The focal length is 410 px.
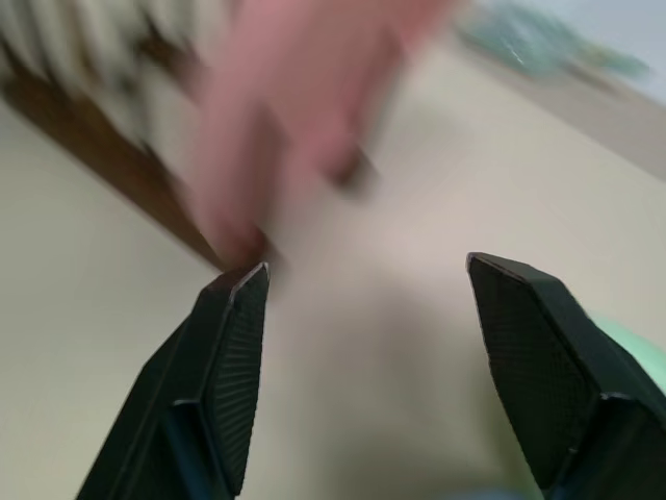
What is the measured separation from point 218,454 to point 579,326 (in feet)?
0.203

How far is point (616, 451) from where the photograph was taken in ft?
0.193

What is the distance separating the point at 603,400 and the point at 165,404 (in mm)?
62

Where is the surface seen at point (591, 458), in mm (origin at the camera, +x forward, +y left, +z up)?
(61, -40, -32)

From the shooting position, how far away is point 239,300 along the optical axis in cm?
7.7

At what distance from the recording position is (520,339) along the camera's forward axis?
76 mm

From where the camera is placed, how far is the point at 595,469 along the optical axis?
0.201ft

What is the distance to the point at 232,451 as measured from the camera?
7.0 centimetres

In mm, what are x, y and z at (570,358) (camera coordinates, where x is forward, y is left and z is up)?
(63, -38, -17)

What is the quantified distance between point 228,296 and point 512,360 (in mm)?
56

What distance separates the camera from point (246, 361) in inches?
3.06

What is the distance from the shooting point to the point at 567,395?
0.208 ft

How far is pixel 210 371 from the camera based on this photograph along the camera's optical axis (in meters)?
0.063

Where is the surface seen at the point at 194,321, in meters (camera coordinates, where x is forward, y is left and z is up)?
(0.071, 0.023, -0.012)

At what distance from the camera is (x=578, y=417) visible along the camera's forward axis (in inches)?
2.42

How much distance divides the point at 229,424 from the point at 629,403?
0.198 feet
